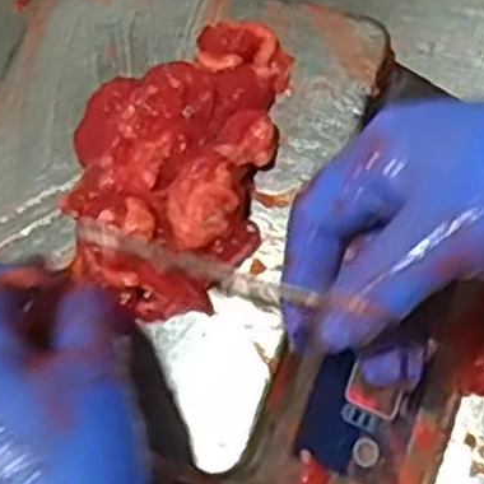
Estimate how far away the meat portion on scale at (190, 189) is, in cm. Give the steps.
Opposite edges: (205, 25), (155, 321)
True size ≈ 13.6 cm
Size in the image = √((205 - 155)² + (321 - 25)²) = 300 px
Focal length ≈ 910 px
Depth = focal length · true size / size in the image = 910 · 13.6 / 300 = 41.3 cm
